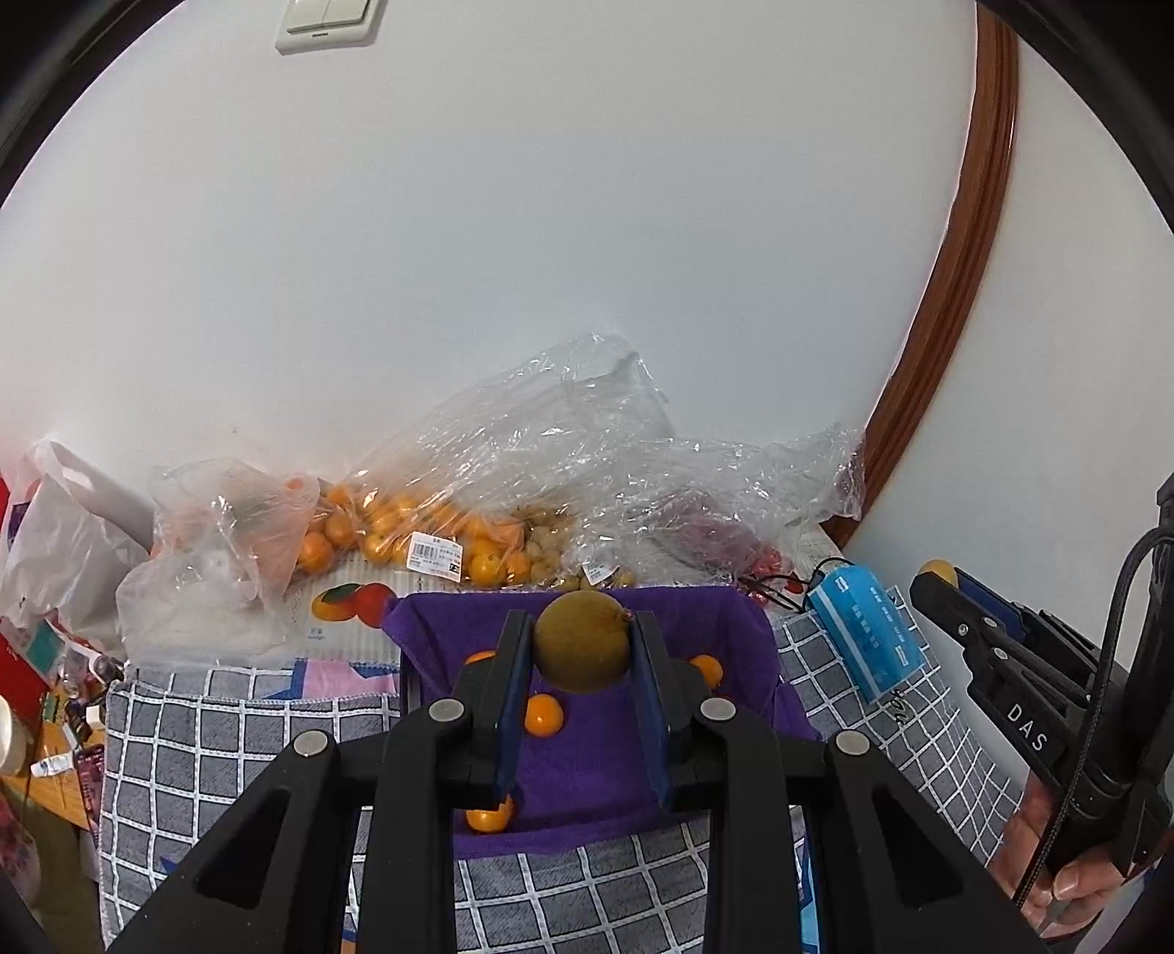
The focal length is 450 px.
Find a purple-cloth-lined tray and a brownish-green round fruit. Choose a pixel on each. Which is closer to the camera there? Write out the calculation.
Purple-cloth-lined tray: at (580, 789), depth: about 29.0 cm
Brownish-green round fruit: at (580, 634), depth: about 11.2 cm
Depths: 11.2 < 29.0
Closer: brownish-green round fruit
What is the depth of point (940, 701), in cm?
40.3
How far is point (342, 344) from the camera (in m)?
0.35
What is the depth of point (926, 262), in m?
0.43
